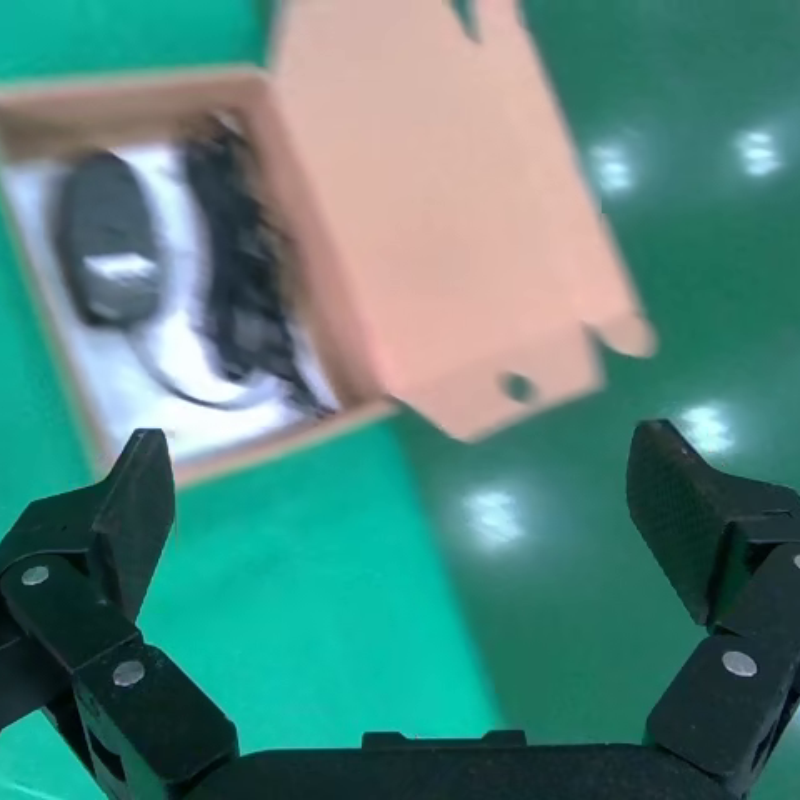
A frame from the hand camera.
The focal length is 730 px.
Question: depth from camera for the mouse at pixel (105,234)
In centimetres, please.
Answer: Roughly 44.8 cm from the viewpoint.

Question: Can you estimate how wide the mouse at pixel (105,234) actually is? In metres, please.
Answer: Approximately 0.060 m.

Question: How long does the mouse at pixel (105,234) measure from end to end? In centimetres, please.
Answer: Roughly 11.1 cm at its longest.

